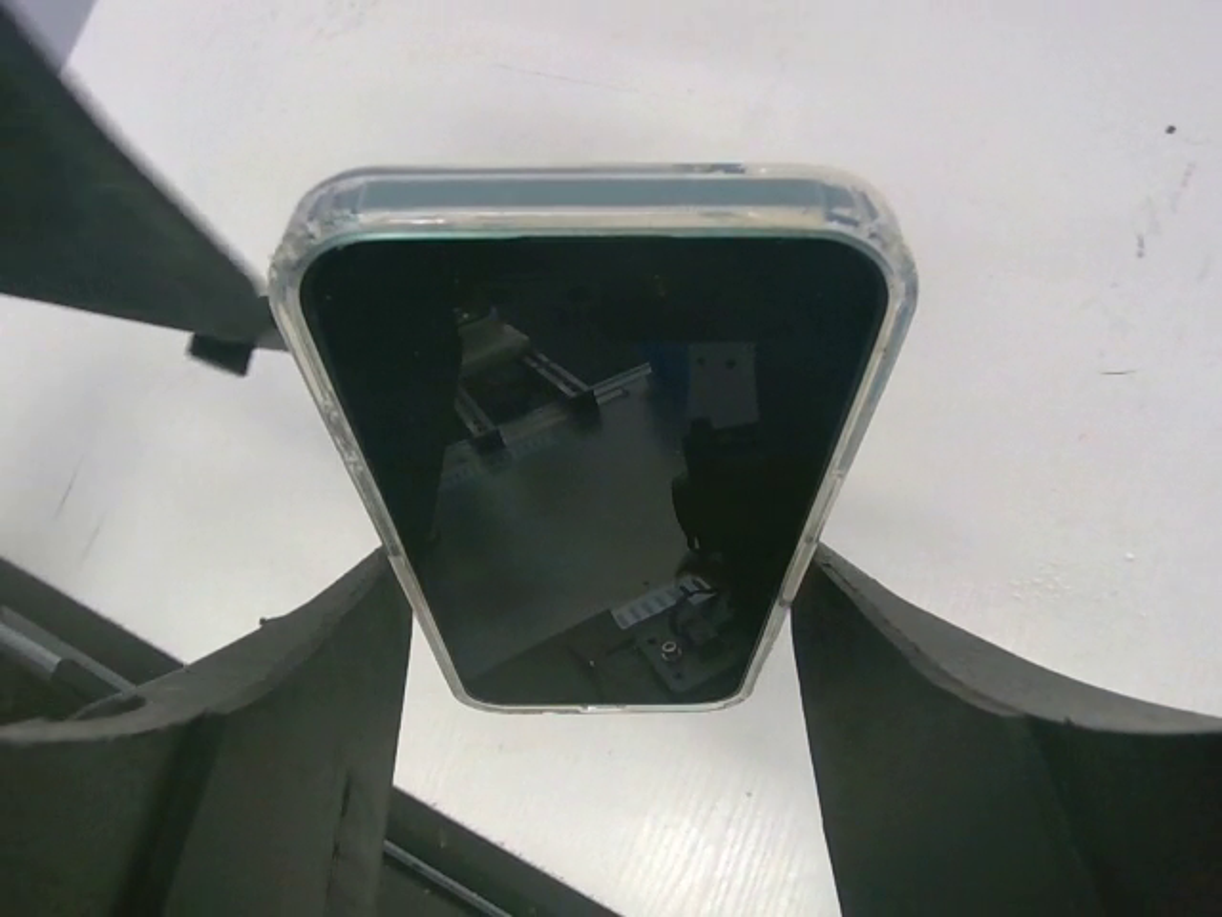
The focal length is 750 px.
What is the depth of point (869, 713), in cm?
10.0
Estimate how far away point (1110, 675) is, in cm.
34.0
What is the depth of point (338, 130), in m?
0.528
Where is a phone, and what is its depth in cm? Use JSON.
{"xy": [596, 383], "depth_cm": 10.4}
